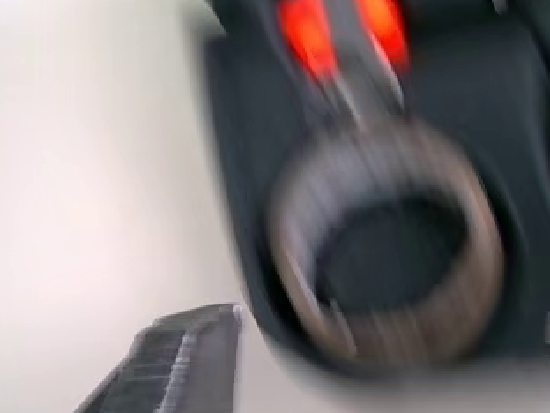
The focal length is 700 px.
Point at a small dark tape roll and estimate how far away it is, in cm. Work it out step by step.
Pixel: (356, 170)
Opposite edges: (357, 130), (416, 366)
Apparent size = sqrt((416 - 357)^2 + (366 - 130)^2) = 243 px
True size: about 5.8 cm
Distance = focal length * true size / apparent size = 700 * 5.8 / 243 = 16.7 cm
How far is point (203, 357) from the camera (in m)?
0.08
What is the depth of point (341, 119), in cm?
17.0
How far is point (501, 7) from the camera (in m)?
0.17
